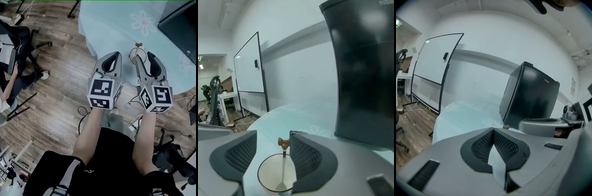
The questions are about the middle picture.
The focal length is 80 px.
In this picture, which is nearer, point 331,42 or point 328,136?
point 328,136

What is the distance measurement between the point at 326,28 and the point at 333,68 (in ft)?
1.373

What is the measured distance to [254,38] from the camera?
2.868ft

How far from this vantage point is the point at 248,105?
207.9 centimetres

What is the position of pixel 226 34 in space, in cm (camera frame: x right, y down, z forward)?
(-218.5, -217.8, 161.5)

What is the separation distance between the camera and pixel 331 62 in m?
0.780

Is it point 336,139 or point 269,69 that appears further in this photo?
point 269,69

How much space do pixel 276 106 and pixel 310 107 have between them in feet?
2.931

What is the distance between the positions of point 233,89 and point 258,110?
6.628ft

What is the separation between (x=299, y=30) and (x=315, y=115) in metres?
0.803

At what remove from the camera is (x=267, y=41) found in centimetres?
96.6

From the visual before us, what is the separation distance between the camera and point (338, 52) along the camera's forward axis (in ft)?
0.712

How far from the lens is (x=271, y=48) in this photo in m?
1.022

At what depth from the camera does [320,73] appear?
0.876 m

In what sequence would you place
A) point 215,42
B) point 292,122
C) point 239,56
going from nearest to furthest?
point 292,122
point 239,56
point 215,42

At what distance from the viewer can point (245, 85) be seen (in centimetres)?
131.9

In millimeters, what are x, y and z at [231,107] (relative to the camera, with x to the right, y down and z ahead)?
(-2758, 446, 2826)

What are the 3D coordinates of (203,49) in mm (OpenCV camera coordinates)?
(-2616, -1439, 1136)

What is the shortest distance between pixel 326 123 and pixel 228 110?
11.609ft

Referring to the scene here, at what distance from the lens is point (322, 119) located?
454 millimetres

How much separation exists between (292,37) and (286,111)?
82.6 cm

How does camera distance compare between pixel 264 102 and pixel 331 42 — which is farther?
pixel 264 102

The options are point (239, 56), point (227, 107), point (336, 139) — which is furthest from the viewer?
point (227, 107)
